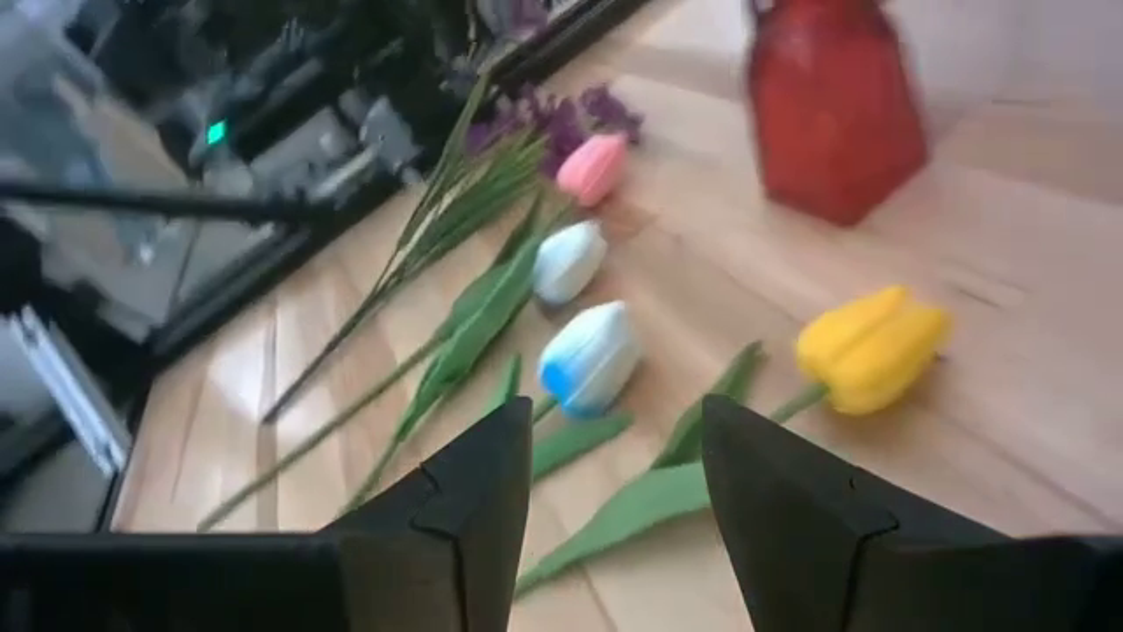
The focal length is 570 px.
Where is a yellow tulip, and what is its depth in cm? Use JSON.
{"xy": [867, 344], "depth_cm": 17.1}
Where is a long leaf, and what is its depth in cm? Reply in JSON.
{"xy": [664, 494], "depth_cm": 18.6}
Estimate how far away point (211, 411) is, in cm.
42.0
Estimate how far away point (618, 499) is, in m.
0.20
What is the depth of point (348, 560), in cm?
3.5
